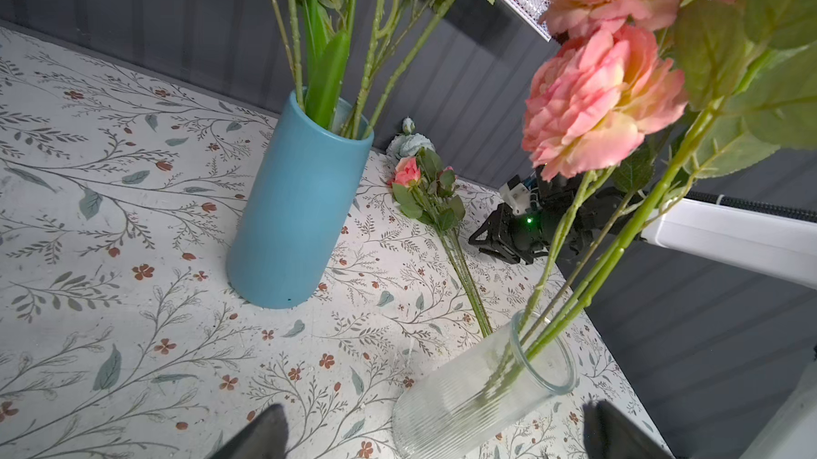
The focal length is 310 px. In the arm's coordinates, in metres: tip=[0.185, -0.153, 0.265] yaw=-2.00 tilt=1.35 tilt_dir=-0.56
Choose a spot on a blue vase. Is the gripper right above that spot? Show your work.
Blue vase: at (305, 186)
Where the gripper would land: below the picture
Gap right in the picture ≈ -0.074 m
Gap up in the picture ≈ 0.183 m
Picture right, in the arm's axes = (cos(yaw), sin(yaw)) = (cos(-2.00), sin(-2.00)) = (-0.416, -0.909)
Picture up, in the arm's axes = (-sin(yaw), cos(yaw)) = (0.909, -0.416)
Move = gap right · picture right + gap up · picture up = -0.074 · (-0.416, -0.909) + 0.183 · (0.909, -0.416) = (0.197, -0.009) m
Target = tip + move = (0.185, -0.153) + (0.197, -0.009) = (0.382, -0.162) m
Distance to move = √(0.197² + (-0.009)²) = 0.197 m
Lined up (within 0.02 m)? 0.197 ≥ 0.02, so no
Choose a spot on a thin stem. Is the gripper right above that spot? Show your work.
Thin stem: at (296, 46)
Where the gripper would land: below the picture
Gap right in the picture ≈ -0.113 m
Gap up in the picture ≈ 0.219 m
Picture right, in the arm's axes = (cos(yaw), sin(yaw)) = (cos(-2.00), sin(-2.00)) = (-0.416, -0.909)
Picture up, in the arm's axes = (-sin(yaw), cos(yaw)) = (0.909, -0.416)
Move = gap right · picture right + gap up · picture up = -0.113 · (-0.416, -0.909) + 0.219 · (0.909, -0.416) = (0.246, 0.012) m
Target = tip + move = (0.185, -0.153) + (0.246, 0.012) = (0.431, -0.141) m
Distance to move = √(0.246² + 0.012²) = 0.246 m
Lined up (within 0.02 m)? 0.246 ≥ 0.02, so no
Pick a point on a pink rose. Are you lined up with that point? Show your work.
Pink rose: at (608, 93)
Where the gripper would land: below the picture
Gap right in the picture ≈ 0.036 m
Gap up in the picture ≈ 0.107 m
Picture right, in the arm's axes = (cos(yaw), sin(yaw)) = (cos(-2.00), sin(-2.00)) = (-0.416, -0.909)
Picture up, in the arm's axes = (-sin(yaw), cos(yaw)) = (0.909, -0.416)
Move = gap right · picture right + gap up · picture up = 0.036 · (-0.416, -0.909) + 0.107 · (0.909, -0.416) = (0.082, -0.077) m
Target = tip + move = (0.185, -0.153) + (0.082, -0.077) = (0.267, -0.230) m
Distance to move = √(0.082² + (-0.077)²) = 0.112 m
Lined up (within 0.02 m)? 0.112 ≥ 0.02, so no
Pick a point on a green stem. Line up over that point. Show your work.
Green stem: at (448, 2)
Where the gripper would land: below the picture
Gap right in the picture ≈ -0.031 m
Gap up in the picture ≈ 0.246 m
Picture right, in the arm's axes = (cos(yaw), sin(yaw)) = (cos(-2.00), sin(-2.00)) = (-0.416, -0.909)
Picture up, in the arm's axes = (-sin(yaw), cos(yaw)) = (0.909, -0.416)
Move = gap right · picture right + gap up · picture up = -0.031 · (-0.416, -0.909) + 0.246 · (0.909, -0.416) = (0.237, -0.074) m
Target = tip + move = (0.185, -0.153) + (0.237, -0.074) = (0.422, -0.227) m
Distance to move = √(0.237² + (-0.074)²) = 0.248 m
Lined up already (within 0.02 m)? 0.248 ≥ 0.02, so no
